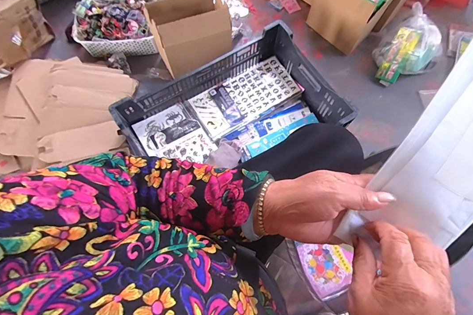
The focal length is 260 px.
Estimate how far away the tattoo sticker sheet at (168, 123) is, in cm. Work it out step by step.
Opposite edges: (144, 149), (195, 120)
Real size ≈ 19.0 cm
Size in the image = √((195 − 144)² + (149 − 120)²) = 59 px
Depth = focal length × real size ÷ size in the image = 260 × 19.0 ÷ 59 = 83.7 cm
